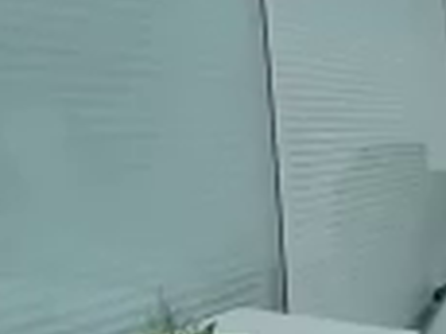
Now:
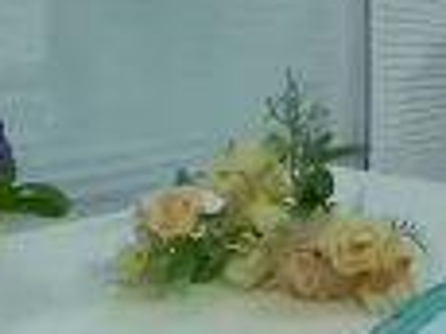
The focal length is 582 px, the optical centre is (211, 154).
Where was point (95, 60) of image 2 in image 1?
[4, 235]
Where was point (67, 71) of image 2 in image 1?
out of view
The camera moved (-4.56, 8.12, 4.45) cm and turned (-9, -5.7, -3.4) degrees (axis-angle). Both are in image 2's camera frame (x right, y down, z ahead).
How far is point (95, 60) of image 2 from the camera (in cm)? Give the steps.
In image 1: (4, 235)
Lens distortion: too large to triangulate
Depth by eye ≈ 63.1 cm
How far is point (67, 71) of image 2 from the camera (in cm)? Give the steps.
In image 1: out of view, so can't triangulate
Depth by eye ≈ 61.1 cm
